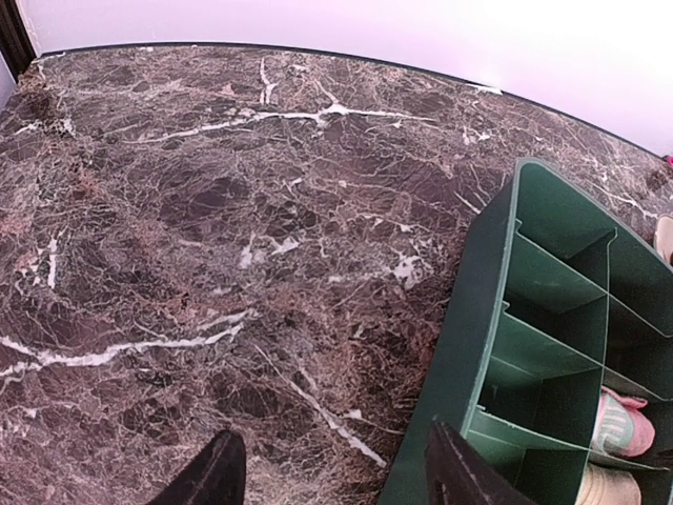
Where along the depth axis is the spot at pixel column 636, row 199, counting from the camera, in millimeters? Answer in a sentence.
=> From the viewpoint of this photo, the spot at pixel column 636, row 199 is 398 mm away.
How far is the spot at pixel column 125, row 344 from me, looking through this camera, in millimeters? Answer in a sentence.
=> From where the picture was taken, the spot at pixel column 125, row 344 is about 204 mm away.
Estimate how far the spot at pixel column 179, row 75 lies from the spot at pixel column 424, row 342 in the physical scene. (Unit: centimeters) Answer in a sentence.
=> The spot at pixel column 424, row 342 and the spot at pixel column 179, row 75 sit about 32 cm from each other.
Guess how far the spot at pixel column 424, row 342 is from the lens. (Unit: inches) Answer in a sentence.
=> The spot at pixel column 424, row 342 sits 10 in from the camera.
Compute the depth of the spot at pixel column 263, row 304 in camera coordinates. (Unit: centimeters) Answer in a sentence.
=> The depth of the spot at pixel column 263, row 304 is 23 cm.
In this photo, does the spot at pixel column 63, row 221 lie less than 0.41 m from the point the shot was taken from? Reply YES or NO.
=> YES
